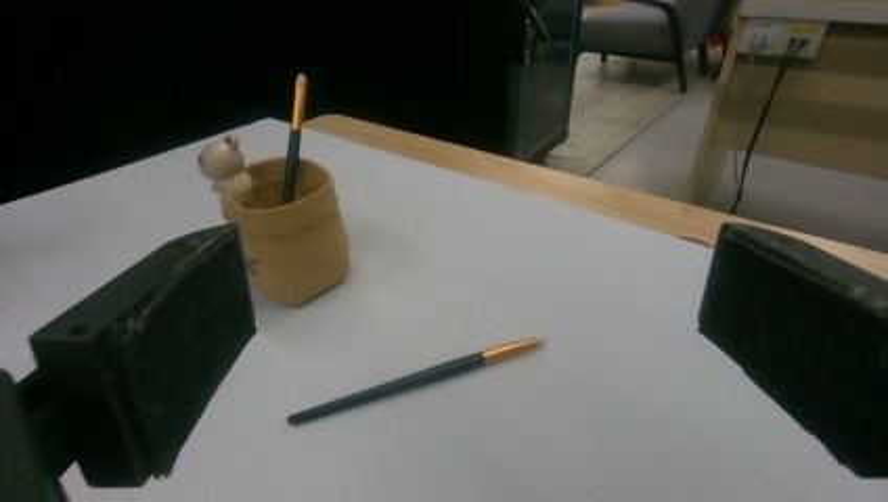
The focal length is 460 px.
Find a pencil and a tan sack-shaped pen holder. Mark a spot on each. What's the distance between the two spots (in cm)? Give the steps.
Pencil: at (472, 360), depth ~ 25.5 cm
Tan sack-shaped pen holder: at (294, 239), depth ~ 27.8 cm
Difference across the image ~ 12.7 cm
Depth difference = 27.8 - 25.5 = 2.3 cm
Distance = sqrt(difference across the image**2 + depth difference**2) = sqrt(12.7**2 + 2.3**2) = 12.9 cm
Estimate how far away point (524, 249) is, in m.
0.353
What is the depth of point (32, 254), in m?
0.373
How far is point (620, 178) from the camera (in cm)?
197.8
